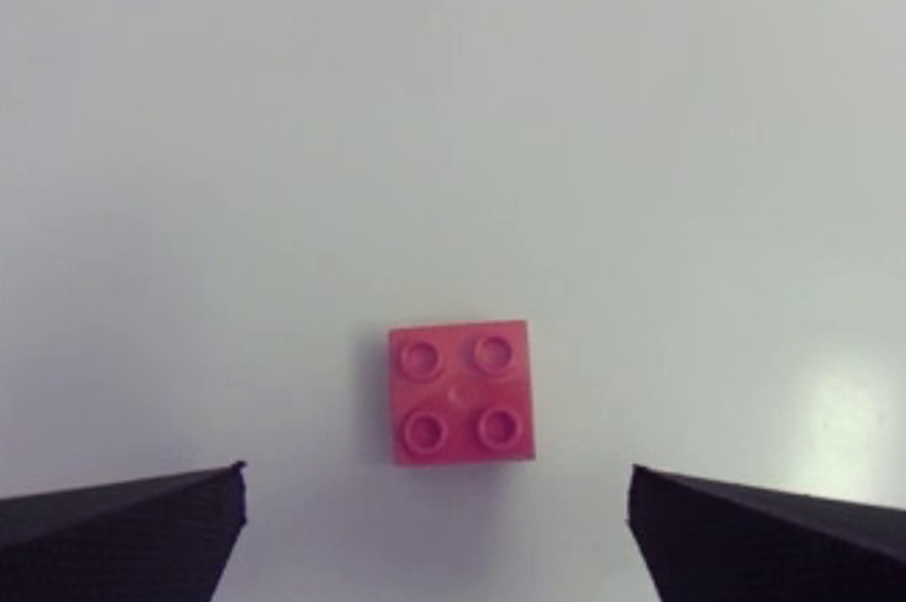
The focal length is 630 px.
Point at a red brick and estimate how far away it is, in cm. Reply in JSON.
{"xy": [468, 396], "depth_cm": 13.8}
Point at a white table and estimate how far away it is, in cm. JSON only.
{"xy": [885, 186], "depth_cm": 15.6}
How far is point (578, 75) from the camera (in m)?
0.169
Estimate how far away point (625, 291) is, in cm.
15.8
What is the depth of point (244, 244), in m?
0.170
